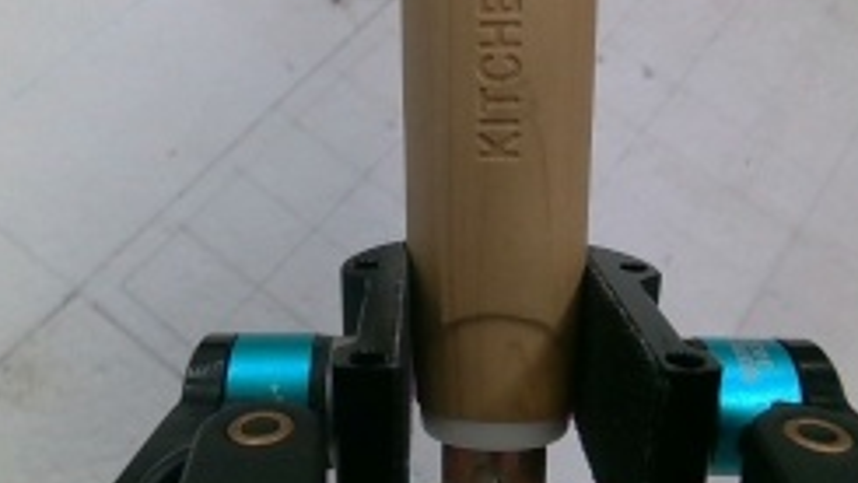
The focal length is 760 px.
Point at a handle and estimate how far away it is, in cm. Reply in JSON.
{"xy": [495, 117], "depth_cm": 8.7}
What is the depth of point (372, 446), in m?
0.075
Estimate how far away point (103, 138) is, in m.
0.186
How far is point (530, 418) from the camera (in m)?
0.088
